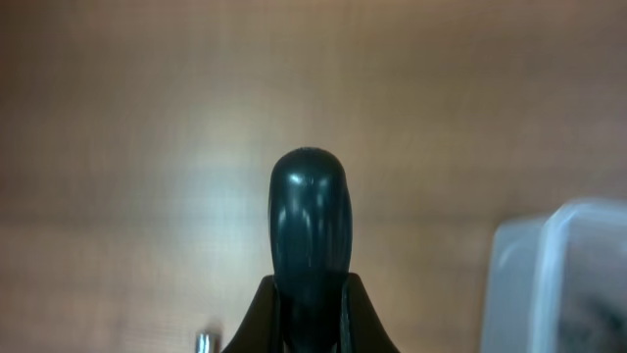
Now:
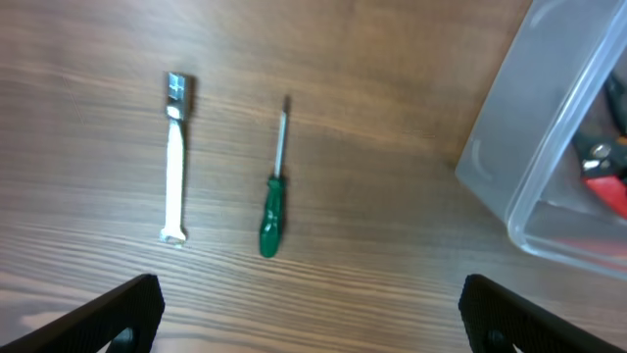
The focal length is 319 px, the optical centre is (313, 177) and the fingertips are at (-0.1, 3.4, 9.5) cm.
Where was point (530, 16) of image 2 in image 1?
[497, 257]
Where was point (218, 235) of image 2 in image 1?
out of view
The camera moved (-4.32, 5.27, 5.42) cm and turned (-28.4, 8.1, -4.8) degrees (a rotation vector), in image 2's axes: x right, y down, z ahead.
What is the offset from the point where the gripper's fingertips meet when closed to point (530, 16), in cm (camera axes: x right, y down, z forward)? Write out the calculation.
Same point in image 1: (497, 257)
Lens distortion: small
Without the rotation = (497, 257) rotated by (28.4, -8.1, 4.8) degrees = (439, 108)
Shift in y = 108 - 16 = 92 px
Pixels from centre = 108 - 177 = -69 px
Depth = (focal length * move down - pixels from centre * move ahead) / shift = (319 * 5.27 - (-69) * 5.42) / 92 = (1681.13 - (-373.98)) / 92 = 2055.11 / 92 = 22.3 cm
Right of the camera ~ 15.4 cm
Down from the camera ~ -11.5 cm
From the fingertips = (right, down, depth) - fingertips = (15.4, -11.5, 22.3) - (-0.1, 3.4, 9.5) = (15.5, -14.9, 12.8) cm
If I closed now, would that point be between the fingertips? no
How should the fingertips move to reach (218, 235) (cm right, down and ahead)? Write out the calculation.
Same point in image 1: out of view, so can't triangulate
Depth ~ 28.2 cm
Right of the camera = (x - centre x) * depth / focal length = (218 - 313) * 28.2 / 319 = -8.4 cm
Down from the camera = (y - centre y) * depth / focal length = (235 - 177) * 28.2 / 319 = 5.1 cm
From the fingertips = (right, down, depth) - fingertips = (-8.4, 5.1, 28.2) - (-0.1, 3.4, 9.5) = (-8.3, 1.7, 18.7) cm
If I closed now, would that point be between the fingertips? no
